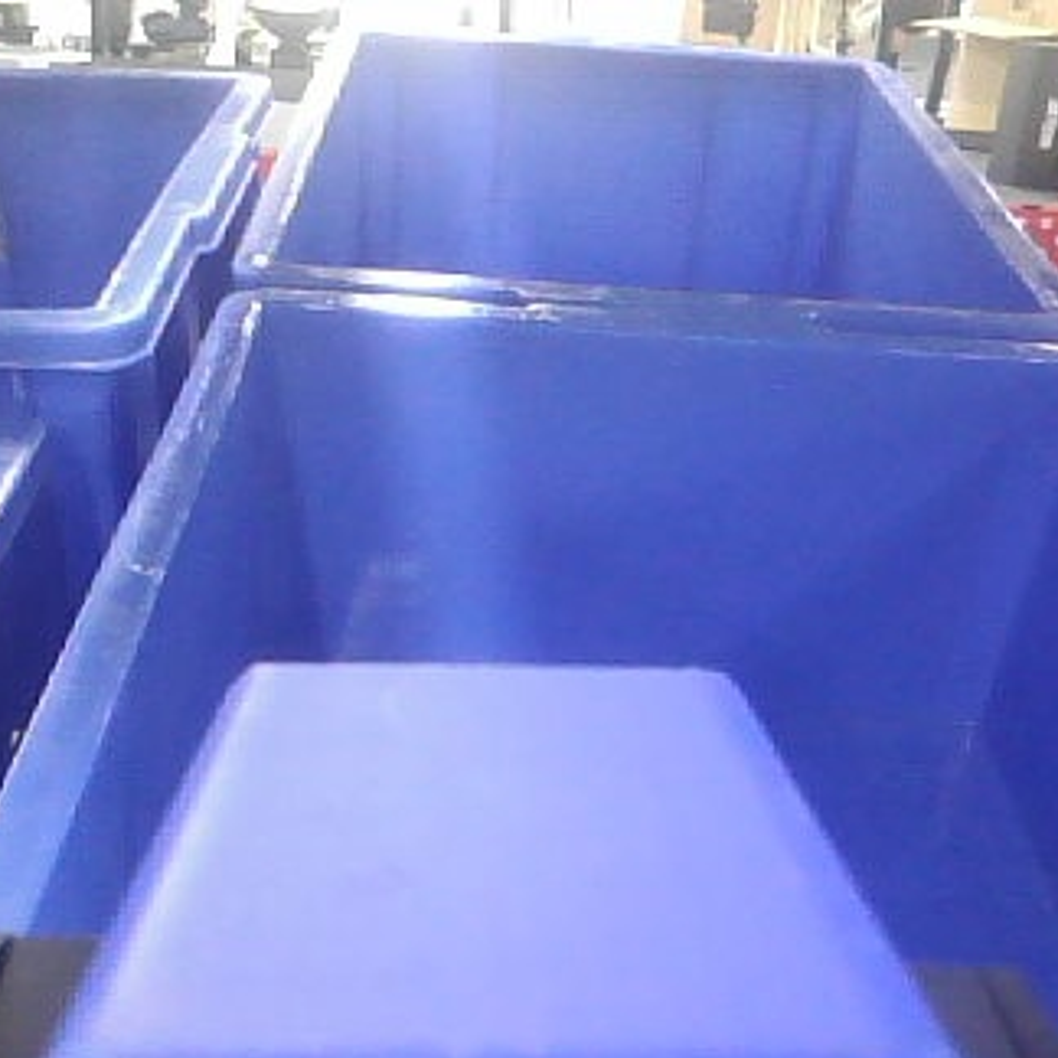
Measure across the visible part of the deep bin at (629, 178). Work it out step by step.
True span ≈ 33.9 cm
Opposite edges: (282, 154), (996, 204)
Span in pixels = √((996 - 282)² + (204 - 154)²) = 716 px
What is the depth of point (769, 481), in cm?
64.3
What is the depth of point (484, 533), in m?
0.66
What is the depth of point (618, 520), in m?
0.66
